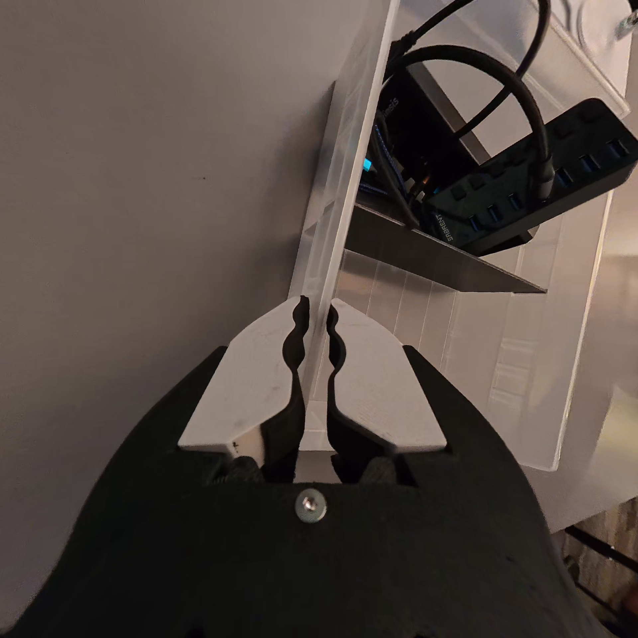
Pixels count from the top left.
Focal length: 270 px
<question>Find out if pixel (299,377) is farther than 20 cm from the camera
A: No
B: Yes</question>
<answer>A</answer>
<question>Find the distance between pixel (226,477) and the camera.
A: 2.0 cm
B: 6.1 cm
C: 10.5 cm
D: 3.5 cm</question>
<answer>B</answer>
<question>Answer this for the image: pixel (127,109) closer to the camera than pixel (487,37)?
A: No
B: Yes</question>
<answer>B</answer>
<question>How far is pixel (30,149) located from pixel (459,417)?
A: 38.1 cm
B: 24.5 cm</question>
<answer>B</answer>
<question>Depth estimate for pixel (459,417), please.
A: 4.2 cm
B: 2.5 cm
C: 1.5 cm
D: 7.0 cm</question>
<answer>D</answer>
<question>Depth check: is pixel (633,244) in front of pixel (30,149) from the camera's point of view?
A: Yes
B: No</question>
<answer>B</answer>
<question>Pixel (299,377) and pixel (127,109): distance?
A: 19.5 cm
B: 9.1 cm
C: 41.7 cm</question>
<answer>A</answer>
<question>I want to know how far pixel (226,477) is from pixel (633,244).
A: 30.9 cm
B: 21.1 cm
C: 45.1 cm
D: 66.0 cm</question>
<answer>D</answer>
